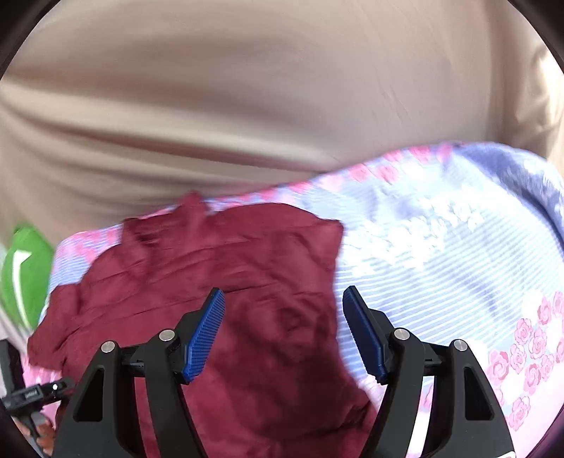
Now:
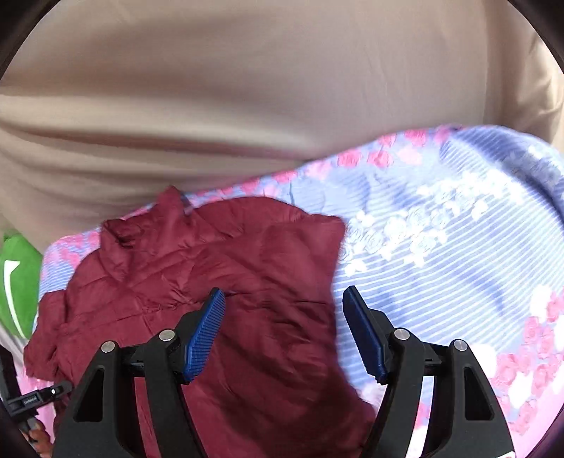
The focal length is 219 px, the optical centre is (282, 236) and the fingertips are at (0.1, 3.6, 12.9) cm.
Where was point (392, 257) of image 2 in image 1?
[395, 261]
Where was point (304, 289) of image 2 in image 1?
[307, 289]
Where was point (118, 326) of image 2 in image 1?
[135, 320]
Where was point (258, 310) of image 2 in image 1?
[264, 307]
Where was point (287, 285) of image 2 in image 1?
[292, 285]
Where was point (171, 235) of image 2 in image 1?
[195, 236]
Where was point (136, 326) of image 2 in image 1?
[153, 319]
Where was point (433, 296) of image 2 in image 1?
[430, 296]
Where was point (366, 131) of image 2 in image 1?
[374, 147]
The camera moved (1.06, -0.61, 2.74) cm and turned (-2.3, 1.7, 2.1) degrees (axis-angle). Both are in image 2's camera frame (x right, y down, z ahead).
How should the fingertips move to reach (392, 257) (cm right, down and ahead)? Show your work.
Same point in image 1: (395, 261)
Lens distortion: too large to triangulate
Depth ≈ 19.5 cm
Right of the camera ≈ 10.8 cm
Down from the camera ≈ 2.0 cm
Offset = (right, down, depth) − fingertips = (10.8, 2.0, 19.5) − (0.1, 3.6, 12.9) = (10.7, -1.6, 6.6) cm
Between the fingers? no
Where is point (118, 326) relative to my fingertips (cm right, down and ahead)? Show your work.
Same point in image 1: (135, 320)
Lens distortion: too large to triangulate
Depth ≈ 20.6 cm
Right of the camera ≈ -21.1 cm
Down from the camera ≈ 11.6 cm
Offset = (right, down, depth) − fingertips = (-21.1, 11.6, 20.6) − (0.1, 3.6, 12.9) = (-21.2, 8.0, 7.7) cm
Between the fingers? no
